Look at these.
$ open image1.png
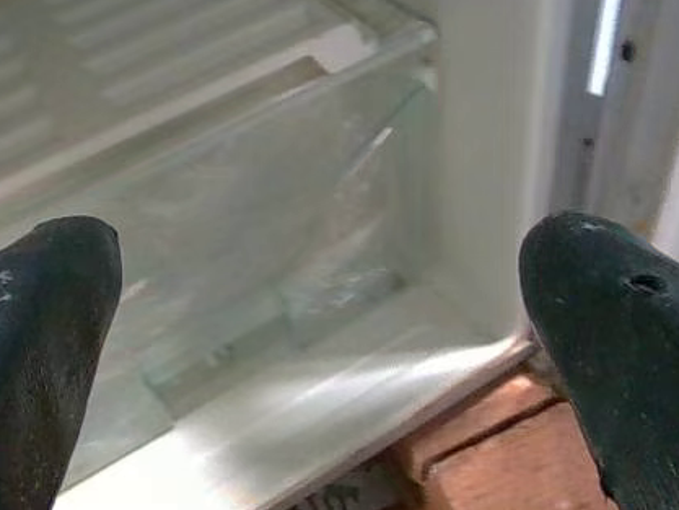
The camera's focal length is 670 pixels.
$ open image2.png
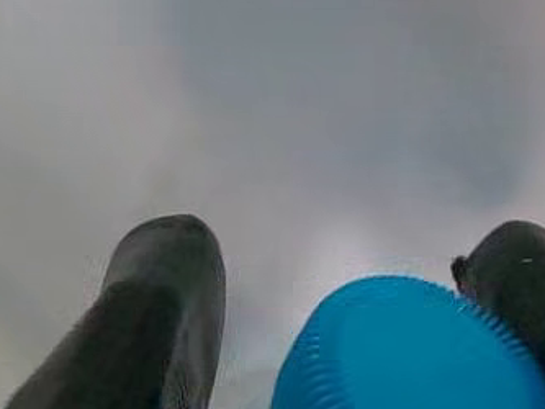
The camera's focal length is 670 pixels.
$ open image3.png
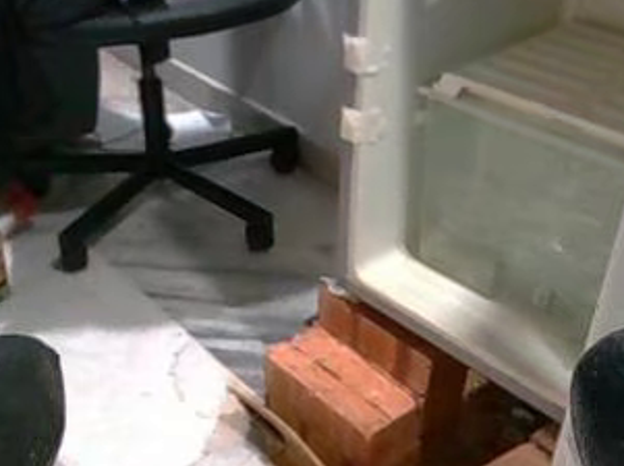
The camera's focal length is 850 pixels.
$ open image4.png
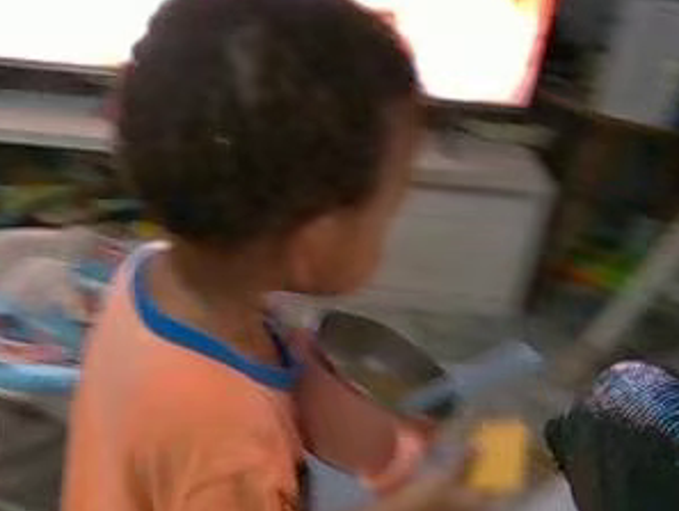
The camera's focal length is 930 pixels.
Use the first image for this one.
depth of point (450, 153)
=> 424mm
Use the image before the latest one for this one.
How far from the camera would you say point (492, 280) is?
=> 987mm
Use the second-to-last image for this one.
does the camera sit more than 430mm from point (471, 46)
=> yes
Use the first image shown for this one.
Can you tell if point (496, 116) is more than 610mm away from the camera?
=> no
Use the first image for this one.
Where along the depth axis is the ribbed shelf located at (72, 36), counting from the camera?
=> 350mm
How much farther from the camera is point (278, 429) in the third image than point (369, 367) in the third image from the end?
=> 1001mm
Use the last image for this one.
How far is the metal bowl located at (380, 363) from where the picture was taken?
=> 653mm
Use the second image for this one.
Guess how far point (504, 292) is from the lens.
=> 87mm
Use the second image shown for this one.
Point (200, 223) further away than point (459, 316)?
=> yes
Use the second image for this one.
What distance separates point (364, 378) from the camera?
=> 67mm
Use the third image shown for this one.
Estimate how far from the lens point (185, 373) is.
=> 1237mm
